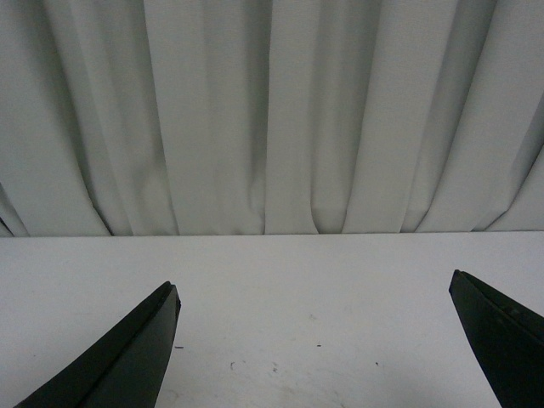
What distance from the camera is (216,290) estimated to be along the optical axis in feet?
1.533

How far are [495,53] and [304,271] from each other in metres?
0.361

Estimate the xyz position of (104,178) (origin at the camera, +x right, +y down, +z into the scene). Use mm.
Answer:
(-256, -46, 515)

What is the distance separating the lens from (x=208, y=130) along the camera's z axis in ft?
1.455

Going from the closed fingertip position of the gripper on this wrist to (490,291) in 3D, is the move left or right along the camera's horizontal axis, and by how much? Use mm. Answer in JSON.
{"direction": "right", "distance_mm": 47}

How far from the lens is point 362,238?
1.856 ft

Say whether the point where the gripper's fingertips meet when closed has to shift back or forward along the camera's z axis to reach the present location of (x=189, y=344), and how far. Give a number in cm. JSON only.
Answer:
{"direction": "forward", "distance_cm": 29.0}

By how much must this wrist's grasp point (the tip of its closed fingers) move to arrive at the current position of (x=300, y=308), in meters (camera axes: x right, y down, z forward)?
(0.028, 0.108, 0.336)

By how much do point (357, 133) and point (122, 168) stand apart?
335 mm

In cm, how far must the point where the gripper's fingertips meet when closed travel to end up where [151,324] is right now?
4.2

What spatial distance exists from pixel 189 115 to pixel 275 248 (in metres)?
0.243

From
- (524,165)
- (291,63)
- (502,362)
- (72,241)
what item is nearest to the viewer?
(502,362)

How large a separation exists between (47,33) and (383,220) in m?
0.531

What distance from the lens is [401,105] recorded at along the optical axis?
41.7cm

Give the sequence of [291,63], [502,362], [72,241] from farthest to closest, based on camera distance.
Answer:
[72,241]
[291,63]
[502,362]

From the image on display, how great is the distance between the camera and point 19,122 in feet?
1.462

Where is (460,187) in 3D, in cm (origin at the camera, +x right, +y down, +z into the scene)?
(27.9, -3.1, 49.9)

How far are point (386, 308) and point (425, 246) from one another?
164mm

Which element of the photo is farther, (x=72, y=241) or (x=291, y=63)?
(x=72, y=241)

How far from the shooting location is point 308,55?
384 millimetres

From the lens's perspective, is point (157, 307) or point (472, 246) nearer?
point (157, 307)

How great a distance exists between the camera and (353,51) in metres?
0.409

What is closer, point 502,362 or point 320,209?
point 502,362

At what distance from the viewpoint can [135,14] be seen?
38.1 cm

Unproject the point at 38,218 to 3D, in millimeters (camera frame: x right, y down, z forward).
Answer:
(-387, 18, 555)

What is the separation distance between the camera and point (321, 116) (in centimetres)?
44.4

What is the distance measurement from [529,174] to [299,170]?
0.338m
